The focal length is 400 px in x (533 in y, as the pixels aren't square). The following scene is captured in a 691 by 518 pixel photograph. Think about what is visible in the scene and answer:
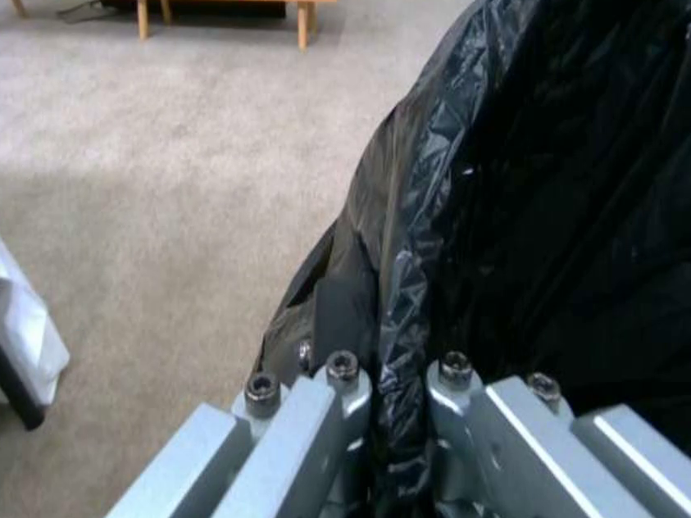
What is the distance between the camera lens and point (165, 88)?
4.519 ft

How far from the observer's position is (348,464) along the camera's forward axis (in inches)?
3.92

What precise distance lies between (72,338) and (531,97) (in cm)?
80.1

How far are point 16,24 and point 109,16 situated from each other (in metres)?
0.382

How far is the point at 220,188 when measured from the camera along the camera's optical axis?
1.007 meters

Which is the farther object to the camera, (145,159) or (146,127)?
(146,127)

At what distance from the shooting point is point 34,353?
0.562 meters

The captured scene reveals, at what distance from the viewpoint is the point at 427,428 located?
10.3cm

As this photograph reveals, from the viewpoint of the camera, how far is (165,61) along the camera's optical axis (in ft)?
5.010

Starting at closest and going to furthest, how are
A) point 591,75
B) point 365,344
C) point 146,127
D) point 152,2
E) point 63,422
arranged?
point 365,344 < point 591,75 < point 63,422 < point 146,127 < point 152,2

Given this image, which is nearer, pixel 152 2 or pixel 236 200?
pixel 236 200

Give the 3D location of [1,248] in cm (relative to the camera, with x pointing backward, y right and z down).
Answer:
(-49.4, -43.6, -1.0)

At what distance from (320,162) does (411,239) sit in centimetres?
100.3

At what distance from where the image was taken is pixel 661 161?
17.0cm

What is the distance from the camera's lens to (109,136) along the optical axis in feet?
3.815

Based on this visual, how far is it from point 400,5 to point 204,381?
1.867m

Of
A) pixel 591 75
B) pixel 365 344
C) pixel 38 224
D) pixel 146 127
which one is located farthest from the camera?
pixel 146 127

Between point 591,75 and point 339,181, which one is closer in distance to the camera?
point 591,75

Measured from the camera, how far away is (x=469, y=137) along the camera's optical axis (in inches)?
4.45

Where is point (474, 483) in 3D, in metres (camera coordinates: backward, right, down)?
(-0.099, 0.032, 0.042)

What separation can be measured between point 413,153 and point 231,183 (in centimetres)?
96.7

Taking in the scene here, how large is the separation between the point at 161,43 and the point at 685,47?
6.073ft

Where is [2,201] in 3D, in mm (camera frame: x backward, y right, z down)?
(-948, -830, -105)
